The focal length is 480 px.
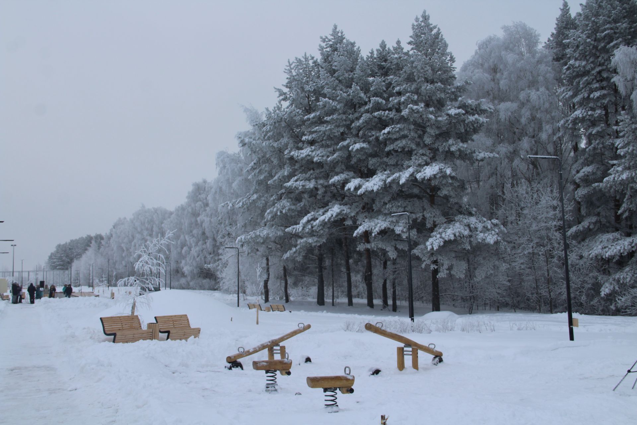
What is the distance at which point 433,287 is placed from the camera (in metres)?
30.3

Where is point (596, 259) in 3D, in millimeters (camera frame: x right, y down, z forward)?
(17063, 2907, 29781)

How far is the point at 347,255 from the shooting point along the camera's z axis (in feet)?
118

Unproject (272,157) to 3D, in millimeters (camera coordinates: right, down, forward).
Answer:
(-3523, -4205, 36875)

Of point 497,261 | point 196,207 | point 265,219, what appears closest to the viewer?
point 497,261

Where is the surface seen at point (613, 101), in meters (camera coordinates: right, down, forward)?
(18.46, -6.96, 30.30)

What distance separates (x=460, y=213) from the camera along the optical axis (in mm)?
30828

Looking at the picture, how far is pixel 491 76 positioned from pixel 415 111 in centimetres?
1122

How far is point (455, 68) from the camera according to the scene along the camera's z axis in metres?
32.2

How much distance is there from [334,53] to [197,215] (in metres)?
37.2

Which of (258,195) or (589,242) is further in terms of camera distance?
(258,195)

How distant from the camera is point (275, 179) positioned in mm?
35500

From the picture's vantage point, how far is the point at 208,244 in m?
64.5

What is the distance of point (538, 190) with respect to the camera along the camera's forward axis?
33656mm

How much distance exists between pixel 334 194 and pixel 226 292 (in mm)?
28240

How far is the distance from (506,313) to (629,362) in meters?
20.7

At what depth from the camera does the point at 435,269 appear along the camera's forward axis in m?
30.4

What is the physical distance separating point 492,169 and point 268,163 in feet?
54.7

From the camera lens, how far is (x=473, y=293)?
32.7 metres

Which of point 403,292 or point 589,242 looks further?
point 403,292

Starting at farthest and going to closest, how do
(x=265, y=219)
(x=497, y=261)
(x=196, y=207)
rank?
(x=196, y=207), (x=265, y=219), (x=497, y=261)

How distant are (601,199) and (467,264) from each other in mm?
9375

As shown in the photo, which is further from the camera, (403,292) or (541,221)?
(403,292)
